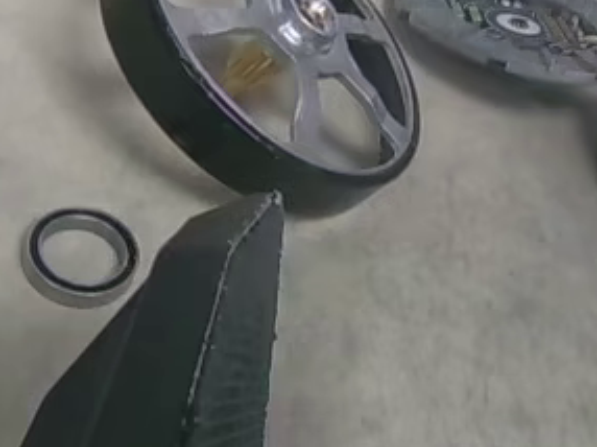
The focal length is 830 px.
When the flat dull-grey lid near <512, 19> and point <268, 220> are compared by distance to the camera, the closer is point <268, 220>.
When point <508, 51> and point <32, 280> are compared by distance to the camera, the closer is point <32, 280>.
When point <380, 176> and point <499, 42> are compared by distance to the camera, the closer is point <380, 176>.
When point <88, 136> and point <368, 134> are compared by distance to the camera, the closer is point <88, 136>.
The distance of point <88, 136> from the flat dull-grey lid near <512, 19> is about 149mm.
